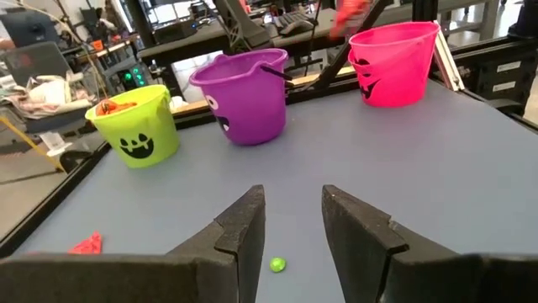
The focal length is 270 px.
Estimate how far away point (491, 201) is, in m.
0.270
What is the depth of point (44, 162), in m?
3.082
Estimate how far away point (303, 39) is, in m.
0.909
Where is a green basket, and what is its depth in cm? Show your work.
Pixel: (137, 130)
Edge pixels: (106, 139), (171, 117)
Size in pixels = sqrt((171 - 106)**2 + (139 - 117)**2) = 69 px
Real size ~ 11.7 cm
Distance = focal length * real size / size in pixels = 270 * 11.7 / 69 = 45.8 cm
